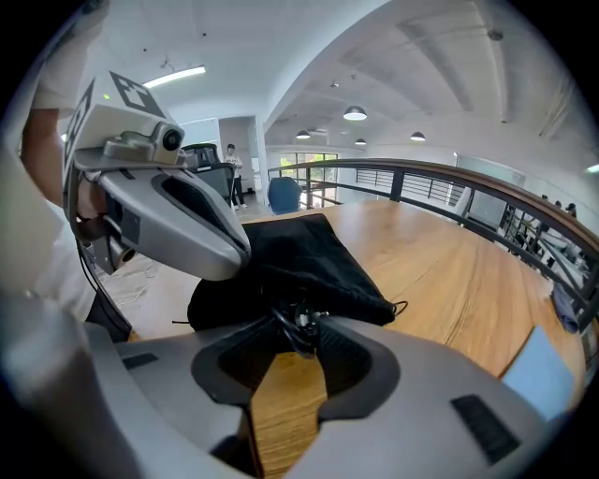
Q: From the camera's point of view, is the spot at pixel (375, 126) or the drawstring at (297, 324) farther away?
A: spot at pixel (375, 126)
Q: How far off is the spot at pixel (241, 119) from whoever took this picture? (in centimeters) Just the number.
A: 341.8
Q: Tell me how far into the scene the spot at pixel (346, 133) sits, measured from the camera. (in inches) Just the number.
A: 182.2
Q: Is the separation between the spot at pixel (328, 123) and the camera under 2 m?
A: no
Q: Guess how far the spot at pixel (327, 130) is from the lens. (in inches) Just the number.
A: 176.7
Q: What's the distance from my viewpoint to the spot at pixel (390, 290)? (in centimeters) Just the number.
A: 18.7
